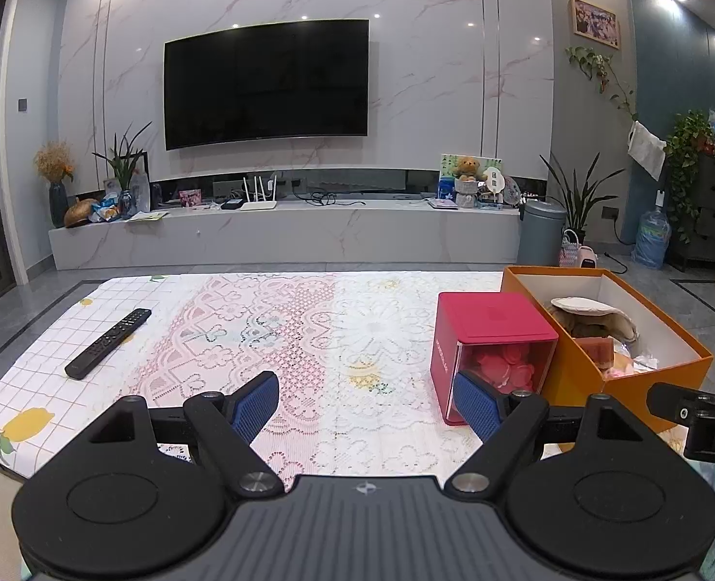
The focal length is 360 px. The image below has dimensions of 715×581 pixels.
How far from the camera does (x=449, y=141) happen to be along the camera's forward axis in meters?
1.922

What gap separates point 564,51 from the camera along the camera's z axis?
5.398 ft

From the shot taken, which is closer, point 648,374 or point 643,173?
point 648,374

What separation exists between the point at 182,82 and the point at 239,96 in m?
0.382

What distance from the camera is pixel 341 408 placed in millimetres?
414

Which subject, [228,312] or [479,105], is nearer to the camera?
[228,312]

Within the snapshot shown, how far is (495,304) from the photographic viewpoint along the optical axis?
407mm

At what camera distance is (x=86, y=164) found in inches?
73.66

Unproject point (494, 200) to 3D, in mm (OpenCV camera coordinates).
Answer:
(796, -523, 1957)

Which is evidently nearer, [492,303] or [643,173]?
[492,303]

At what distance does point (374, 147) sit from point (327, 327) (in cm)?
161.5

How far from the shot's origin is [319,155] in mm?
1953

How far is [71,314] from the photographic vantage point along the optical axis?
597 mm

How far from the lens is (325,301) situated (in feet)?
2.166

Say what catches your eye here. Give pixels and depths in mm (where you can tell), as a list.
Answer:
- lace tablecloth (267, 316)
- black remote (108, 336): 518 mm

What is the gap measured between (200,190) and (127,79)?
94.8cm

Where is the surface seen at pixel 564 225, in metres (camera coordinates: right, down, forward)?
(1.084, -0.339, 1.660)

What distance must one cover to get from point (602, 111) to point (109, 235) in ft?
10.769
